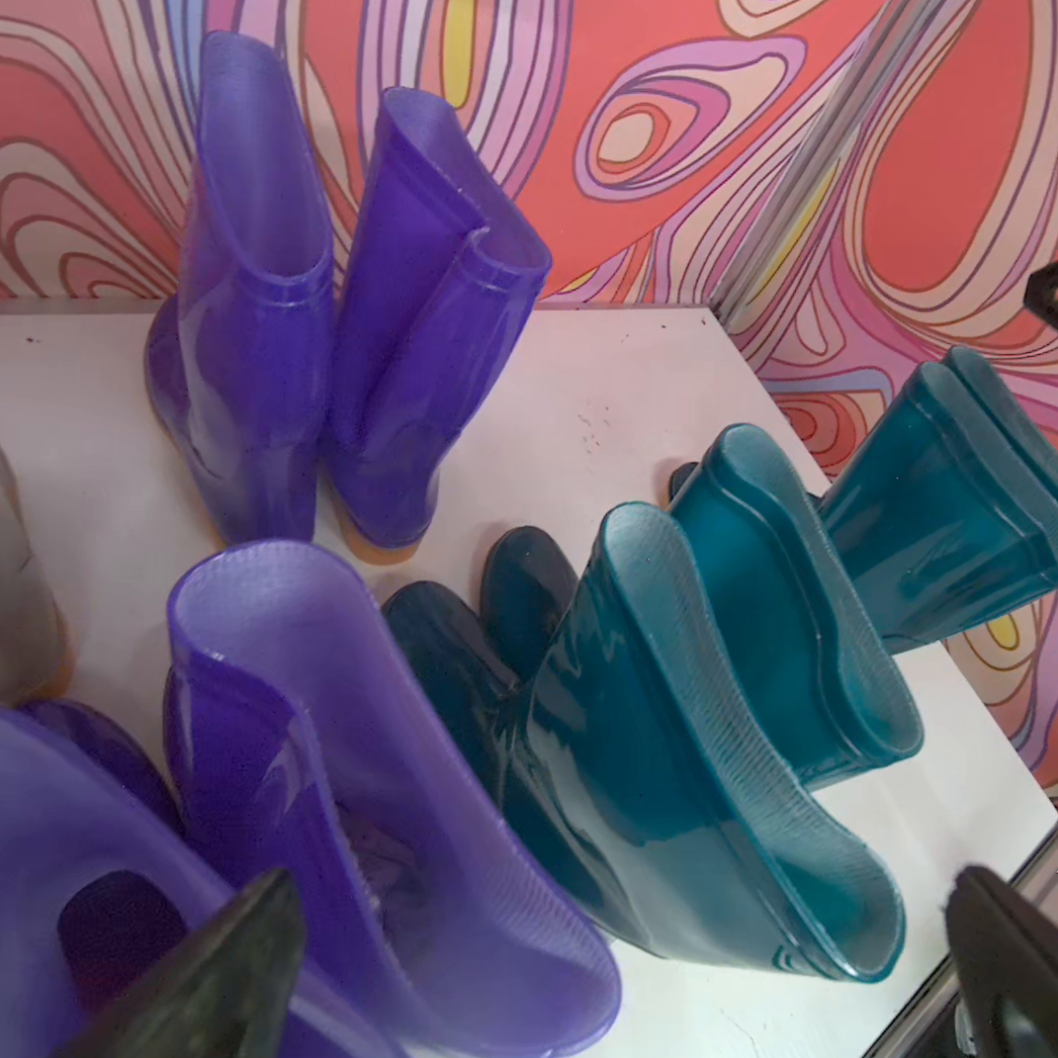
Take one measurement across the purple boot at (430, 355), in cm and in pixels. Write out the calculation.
Actual span ≈ 27.0 cm
Edge pixels: (390, 561), (472, 150)
Span in pixels = √((472 - 390)² + (561 - 150)²) = 419 px
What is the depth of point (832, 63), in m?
0.744
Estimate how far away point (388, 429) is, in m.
0.410
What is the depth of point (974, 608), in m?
0.454
